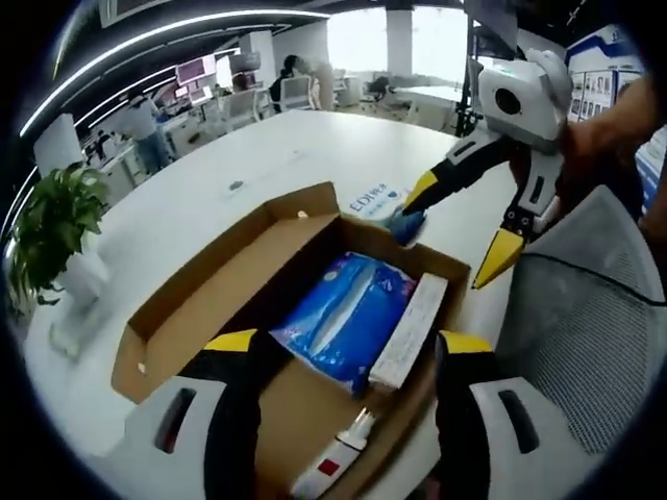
Between the surface at (186, 255) and the blue soft pack located at (344, 318), the one that comes first in depth is the blue soft pack located at (344, 318).
Of the surface at (459, 220) and the long white carton located at (409, 331), the camera is farther from the surface at (459, 220).
The distance between the lens and the brown cardboard shoe box located at (197, 301) is 23.0 cm.
